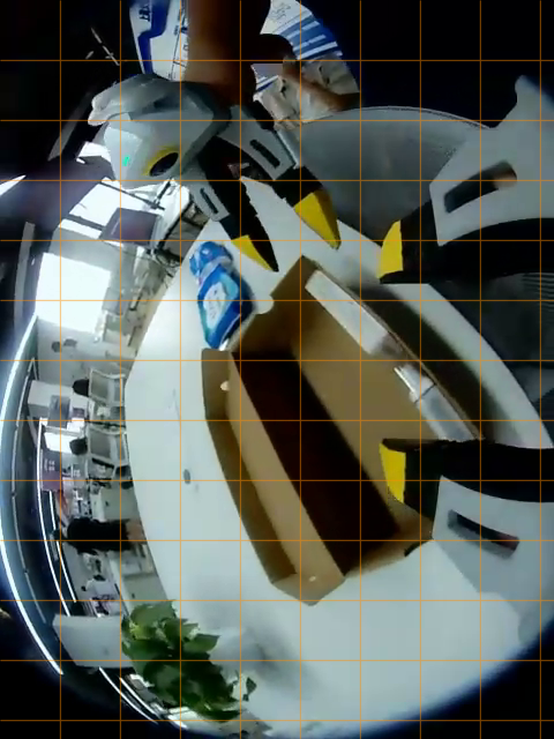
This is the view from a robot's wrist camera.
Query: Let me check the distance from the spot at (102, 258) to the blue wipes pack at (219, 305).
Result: Approximately 4.665 m
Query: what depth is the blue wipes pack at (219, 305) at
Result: Approximately 0.459 m
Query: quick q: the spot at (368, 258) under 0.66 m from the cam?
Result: Yes
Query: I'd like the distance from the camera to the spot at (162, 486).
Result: Approximately 0.618 m
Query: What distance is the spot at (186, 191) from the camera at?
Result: Approximately 0.766 m
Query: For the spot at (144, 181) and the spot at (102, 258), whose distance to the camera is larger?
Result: The spot at (102, 258)
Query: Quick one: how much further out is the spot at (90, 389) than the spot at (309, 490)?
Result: Approximately 2.179 m
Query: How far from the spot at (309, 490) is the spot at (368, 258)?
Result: Approximately 0.289 m
